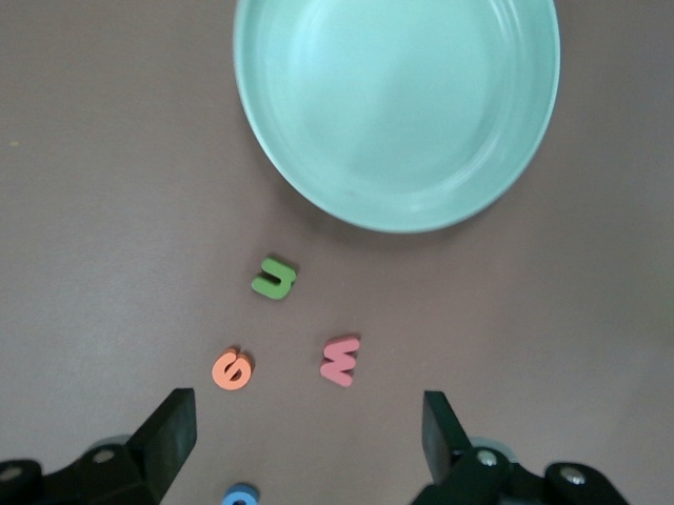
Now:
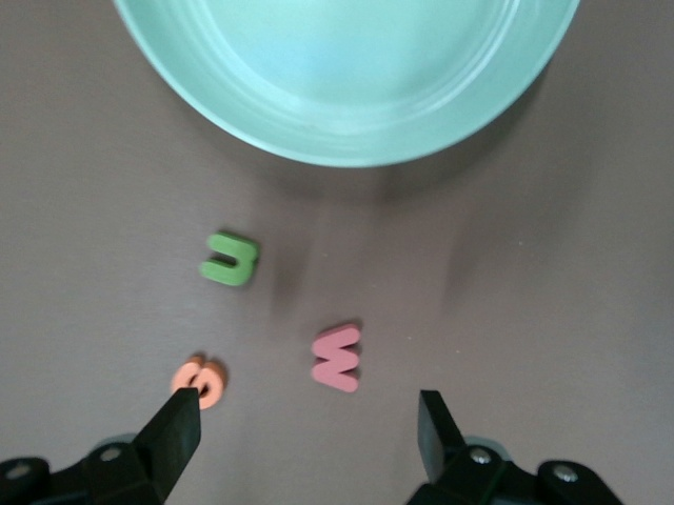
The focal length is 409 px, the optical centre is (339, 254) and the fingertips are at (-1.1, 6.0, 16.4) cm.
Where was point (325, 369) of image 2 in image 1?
[330, 367]
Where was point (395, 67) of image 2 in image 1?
[413, 159]
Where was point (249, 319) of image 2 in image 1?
[279, 324]
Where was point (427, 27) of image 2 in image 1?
[439, 135]
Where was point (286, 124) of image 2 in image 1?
[335, 190]
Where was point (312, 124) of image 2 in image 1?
[352, 192]
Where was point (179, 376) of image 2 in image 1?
[218, 362]
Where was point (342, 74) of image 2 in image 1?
[377, 158]
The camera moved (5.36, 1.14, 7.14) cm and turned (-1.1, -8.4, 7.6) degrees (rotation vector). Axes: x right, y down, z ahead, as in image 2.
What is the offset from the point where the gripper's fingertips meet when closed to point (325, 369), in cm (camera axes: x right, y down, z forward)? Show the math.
In image 1: (330, 367)
Lens distortion: small
Corrected for the turn = (330, 367) rotated by (1.1, 8.4, -7.6) degrees = (405, 356)
Disparity in x = 405 - 325 = 80 px
Pixels from centre = 405 - 339 = 66 px
Depth = (focal length × move right - pixels from centre × move ahead) / disparity = (409 × 5.36 - 66 × 7.14) / 80 = (2192.24 - 471.24) / 80 = 1721 / 80 = 21.5 cm
Right of the camera = (x - centre x) × depth / focal length = (325 - 339) × 21.5 / 409 = -0.7 cm
Down from the camera = (y - centre y) × depth / focal length = (369 - 254) × 21.5 / 409 = 6.0 cm
Offset = (right, down, depth) - fingertips = (-0.7, 6.0, 21.5) - (-1.1, 6.0, 16.4) = (0.4, 0.0, 5.1) cm
If I closed now, would that point be between the fingertips? no
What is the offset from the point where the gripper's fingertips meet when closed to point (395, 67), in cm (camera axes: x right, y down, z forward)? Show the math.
In image 1: (413, 159)
Lens distortion: small
Corrected for the turn = (413, 159) rotated by (1.1, 8.4, -7.6) degrees = (463, 134)
Disparity in x = 463 - 395 = 68 px
Pixels from centre = 463 - 339 = 124 px
Depth = (focal length × move right - pixels from centre × move ahead) / disparity = (409 × 5.36 - 124 × 7.14) / 68 = (2192.24 - 885.36) / 68 = 1306.88 / 68 = 19.2 cm
Right of the camera = (x - centre x) × depth / focal length = (395 - 339) × 19.2 / 409 = 2.6 cm
Down from the camera = (y - centre y) × depth / focal length = (67 - 254) × 19.2 / 409 = -8.8 cm
Offset = (right, down, depth) - fingertips = (2.6, -8.8, 19.2) - (-1.1, 6.0, 16.4) = (3.7, -14.8, 2.8) cm
If I closed now, would that point be between the fingertips? no
